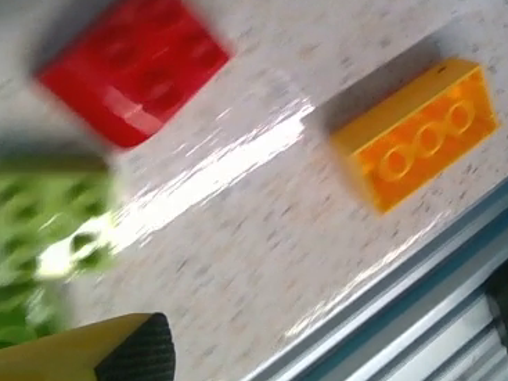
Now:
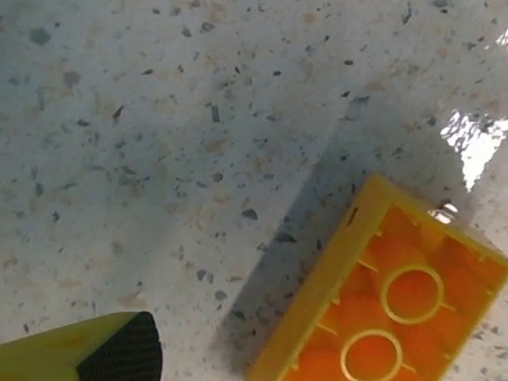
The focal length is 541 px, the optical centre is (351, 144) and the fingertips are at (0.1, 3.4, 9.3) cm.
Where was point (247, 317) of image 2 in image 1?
[354, 96]
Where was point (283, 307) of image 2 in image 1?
[379, 97]
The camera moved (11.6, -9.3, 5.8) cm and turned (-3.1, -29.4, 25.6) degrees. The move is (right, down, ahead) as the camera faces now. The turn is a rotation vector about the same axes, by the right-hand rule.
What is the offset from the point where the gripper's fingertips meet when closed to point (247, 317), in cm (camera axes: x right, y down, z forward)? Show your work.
In image 1: (354, 96)
Lens distortion: small
Corrected for the turn = (354, 96) rotated by (3.1, 29.4, -25.6) degrees = (616, -6)
Shift in x = 616 - 247 = 369 px
Pixels from centre = 616 - 351 = 265 px
Depth = (focal length * move right - pixels from centre * move ahead) / shift = (541 * 11.6 - 265 * 5.8) / 369 = (6275.6 - 1537) / 369 = 4738.6 / 369 = 12.8 cm
Right of the camera = (x - centre x) * depth / focal length = (247 - 351) * 12.8 / 541 = -2.5 cm
Down from the camera = (y - centre y) * depth / focal length = (317 - 144) * 12.8 / 541 = 4.1 cm
From the fingertips = (right, down, depth) - fingertips = (-2.5, 4.1, 12.8) - (0.1, 3.4, 9.3) = (-2.6, 0.7, 3.5) cm
Between the fingers? no
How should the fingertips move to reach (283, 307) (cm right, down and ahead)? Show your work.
In image 1: (379, 97)
Lens distortion: small
Corrected for the turn = (379, 97) rotated by (3.1, 29.4, -25.6) degrees = (647, -21)
Shift in x = 647 - 283 = 364 px
Pixels from centre = 647 - 351 = 296 px
Depth = (focal length * move right - pixels from centre * move ahead) / shift = (541 * 11.6 - 296 * 5.8) / 364 = (6275.6 - 1716.8) / 364 = 4558.8 / 364 = 12.5 cm
Right of the camera = (x - centre x) * depth / focal length = (283 - 351) * 12.5 / 541 = -1.6 cm
Down from the camera = (y - centre y) * depth / focal length = (307 - 144) * 12.5 / 541 = 3.8 cm
From the fingertips = (right, down, depth) - fingertips = (-1.6, 3.8, 12.5) - (0.1, 3.4, 9.3) = (-1.7, 0.4, 3.2) cm
Between the fingers? no
